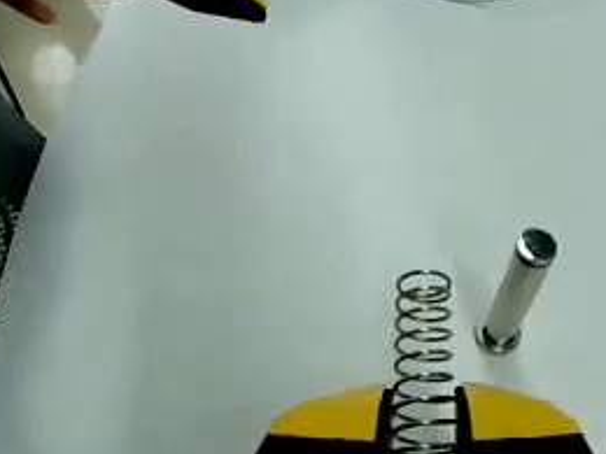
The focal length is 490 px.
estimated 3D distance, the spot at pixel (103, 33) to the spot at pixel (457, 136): 0.28 m
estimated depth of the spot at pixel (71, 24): 2.11 m
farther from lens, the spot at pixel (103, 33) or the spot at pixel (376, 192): the spot at pixel (103, 33)
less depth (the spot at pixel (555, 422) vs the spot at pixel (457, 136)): the spot at pixel (555, 422)
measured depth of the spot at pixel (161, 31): 0.33 m
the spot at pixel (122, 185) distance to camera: 0.24 m
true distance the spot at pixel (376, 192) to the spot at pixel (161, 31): 0.22 m
